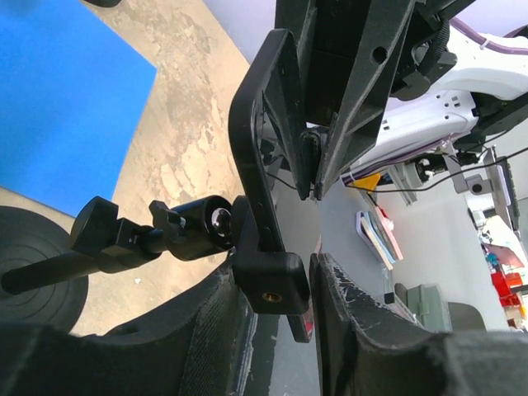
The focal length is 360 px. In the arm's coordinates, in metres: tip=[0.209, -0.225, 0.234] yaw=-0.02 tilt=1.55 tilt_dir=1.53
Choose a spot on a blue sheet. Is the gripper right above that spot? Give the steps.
Blue sheet: pixel (49, 80)
Where the gripper would land: (29, 357)
Offset right in the image ~ -0.094 m (measured in the arm's xy plane; from this camera angle, the point appears right of the landing spot)
Offset up in the image ~ 0.222 m
Image right, in the arm's axes = (cos(yaw), sin(yaw)) = (cos(-0.02), sin(-0.02)) = (1.000, -0.020)
Image up, in the arm's axes = (-sin(yaw), cos(yaw)) = (0.020, 1.000)
Move = offset right * image right + offset up * image up = -0.094 * (1.000, -0.020) + 0.222 * (0.020, 1.000) = (-0.090, 0.224) m
New position = tip + move = (0.209, -0.225) + (-0.090, 0.224) = (0.119, -0.001) m
Length of the move = sqrt((-0.090)**2 + 0.224**2) = 0.241 m
Lined up (within 0.02 m)? 0.241 >= 0.02, so no
